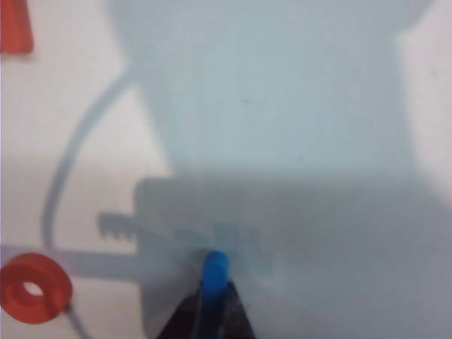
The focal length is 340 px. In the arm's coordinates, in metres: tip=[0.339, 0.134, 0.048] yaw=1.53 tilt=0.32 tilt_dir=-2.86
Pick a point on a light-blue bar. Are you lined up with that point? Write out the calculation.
Light-blue bar: pixel (213, 273)
Going straight down, the gripper lands at: (221, 264)
Offset right in the picture ≈ 0.001 m
Offset up in the picture ≈ 0.005 m, ignoring height (the point only appears below the landing spot because of the viewpoint)
Picture right, in the arm's axes = (cos(yaw), sin(yaw)) = (cos(1.53), sin(1.53)) = (0.041, 0.999)
Picture up, in the arm's axes = (-sin(yaw), cos(yaw)) = (-0.999, 0.041)
Move = offset right × picture right + offset up × picture up = 0.001 × (0.041, 0.999) + 0.005 × (-0.999, 0.041) = (-0.005, 0.001) m
Target = tip + move = (0.339, 0.134) + (-0.005, 0.001) = (0.334, 0.135) m
Distance to move = √((-0.005)² + 0.001²) = 0.005 m
Lined up (within 0.02 m)? 0.005 < 0.02, so yes
